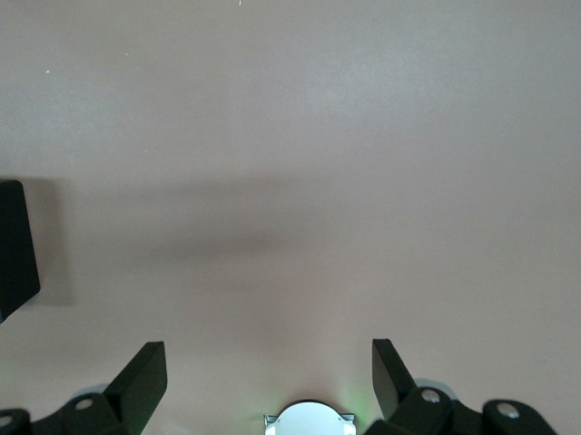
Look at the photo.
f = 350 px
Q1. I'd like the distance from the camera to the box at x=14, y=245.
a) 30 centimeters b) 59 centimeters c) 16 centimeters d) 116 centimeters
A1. b)

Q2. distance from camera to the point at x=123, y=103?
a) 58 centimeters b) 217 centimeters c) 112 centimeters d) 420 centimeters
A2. a)

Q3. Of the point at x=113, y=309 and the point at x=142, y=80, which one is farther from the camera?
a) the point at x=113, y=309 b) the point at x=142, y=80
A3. a)

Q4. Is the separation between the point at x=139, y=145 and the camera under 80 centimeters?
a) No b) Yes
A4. b)

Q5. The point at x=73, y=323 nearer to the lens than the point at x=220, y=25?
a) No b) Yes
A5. a)

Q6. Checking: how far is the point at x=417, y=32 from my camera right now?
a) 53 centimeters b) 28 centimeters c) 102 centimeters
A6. a)

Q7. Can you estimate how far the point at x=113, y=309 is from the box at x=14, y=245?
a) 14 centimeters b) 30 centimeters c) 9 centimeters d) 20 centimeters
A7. d)

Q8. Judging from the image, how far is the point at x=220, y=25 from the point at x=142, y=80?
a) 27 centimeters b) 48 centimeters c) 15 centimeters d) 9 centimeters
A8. c)

